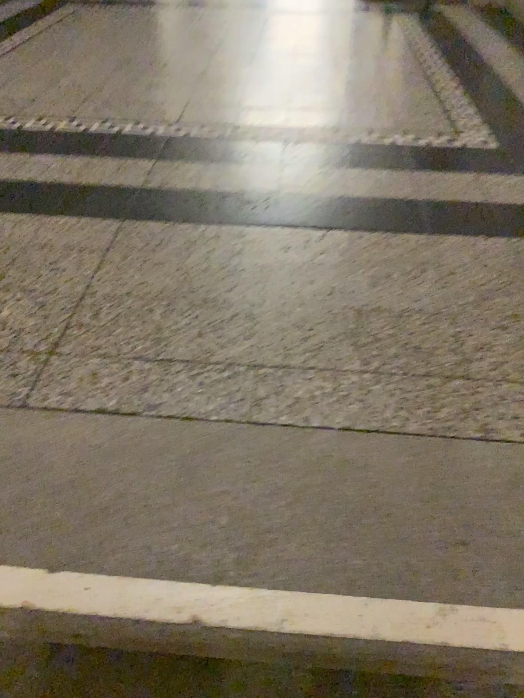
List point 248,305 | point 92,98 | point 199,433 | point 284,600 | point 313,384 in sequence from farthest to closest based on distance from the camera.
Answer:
point 92,98 → point 248,305 → point 313,384 → point 199,433 → point 284,600

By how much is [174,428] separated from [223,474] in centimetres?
13

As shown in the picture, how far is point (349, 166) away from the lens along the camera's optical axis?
1869 mm

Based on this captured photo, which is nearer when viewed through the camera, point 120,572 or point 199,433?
point 120,572

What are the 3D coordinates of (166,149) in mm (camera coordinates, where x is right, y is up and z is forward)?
(-322, 654, 1976)

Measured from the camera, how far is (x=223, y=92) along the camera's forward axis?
2.49 m

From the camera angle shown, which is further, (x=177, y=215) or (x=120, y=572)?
(x=177, y=215)

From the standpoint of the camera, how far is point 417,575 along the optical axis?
789 millimetres

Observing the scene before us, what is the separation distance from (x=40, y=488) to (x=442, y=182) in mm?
1447

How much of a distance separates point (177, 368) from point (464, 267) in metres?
0.76

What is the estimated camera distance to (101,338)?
1.17m

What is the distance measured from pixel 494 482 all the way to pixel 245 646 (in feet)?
1.47

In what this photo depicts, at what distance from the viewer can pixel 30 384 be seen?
1.08 m

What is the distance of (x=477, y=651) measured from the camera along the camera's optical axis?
28.3 inches

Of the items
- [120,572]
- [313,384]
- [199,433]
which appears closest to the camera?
[120,572]

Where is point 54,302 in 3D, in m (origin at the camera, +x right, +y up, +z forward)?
(-0.46, 0.09, 1.28)

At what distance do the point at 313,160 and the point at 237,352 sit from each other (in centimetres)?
101

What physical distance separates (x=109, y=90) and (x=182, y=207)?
47.9 inches

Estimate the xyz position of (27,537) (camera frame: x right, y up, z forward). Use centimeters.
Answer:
(-33, -28, 82)

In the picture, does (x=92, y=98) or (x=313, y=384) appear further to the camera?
(x=92, y=98)

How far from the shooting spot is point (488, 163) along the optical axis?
74.7 inches

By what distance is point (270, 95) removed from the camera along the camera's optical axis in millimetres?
2467

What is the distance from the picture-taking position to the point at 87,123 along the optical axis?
2189 mm
